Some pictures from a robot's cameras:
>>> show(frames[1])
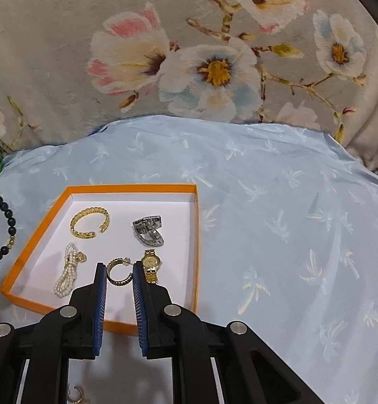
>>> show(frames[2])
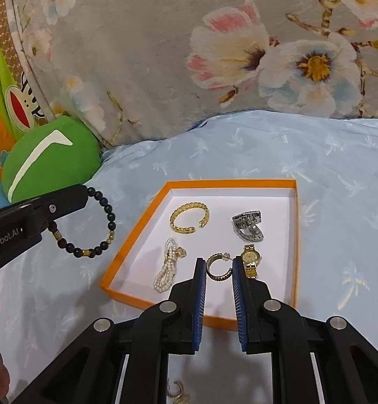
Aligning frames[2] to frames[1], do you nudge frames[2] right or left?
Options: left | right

left

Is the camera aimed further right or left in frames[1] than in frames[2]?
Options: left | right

right

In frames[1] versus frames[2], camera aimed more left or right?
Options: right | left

right

